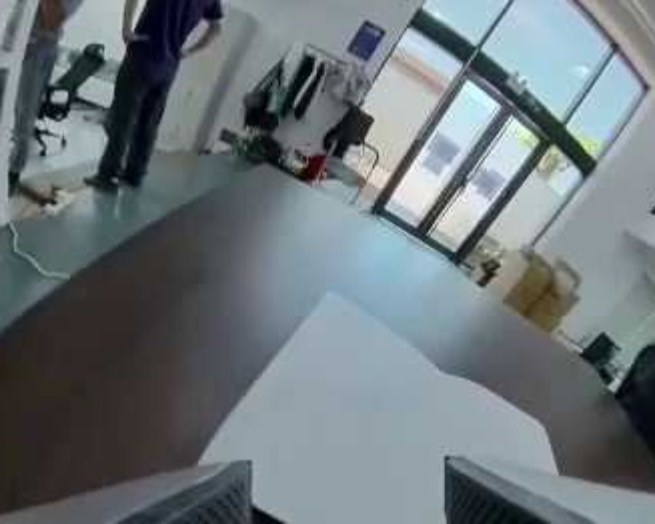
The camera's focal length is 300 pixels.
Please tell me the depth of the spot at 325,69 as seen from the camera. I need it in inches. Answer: 133.1 inches.
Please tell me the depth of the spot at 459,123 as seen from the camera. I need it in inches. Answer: 157.5 inches.
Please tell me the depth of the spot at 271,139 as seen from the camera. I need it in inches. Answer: 149.9 inches.
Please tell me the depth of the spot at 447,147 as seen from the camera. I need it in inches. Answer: 164.2 inches.
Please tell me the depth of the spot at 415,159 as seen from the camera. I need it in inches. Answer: 168.4 inches.
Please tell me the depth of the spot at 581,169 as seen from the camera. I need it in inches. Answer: 155.2 inches.
